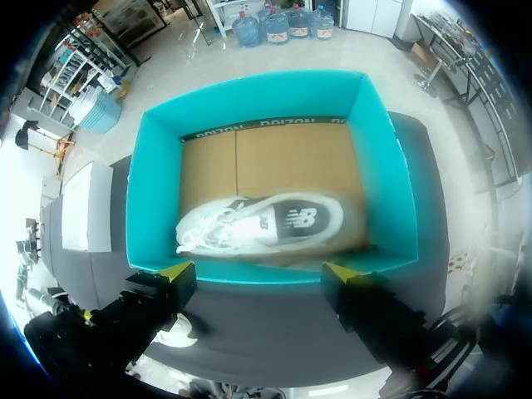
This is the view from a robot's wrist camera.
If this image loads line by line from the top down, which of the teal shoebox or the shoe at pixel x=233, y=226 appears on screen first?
the teal shoebox
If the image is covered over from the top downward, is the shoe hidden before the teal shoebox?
no
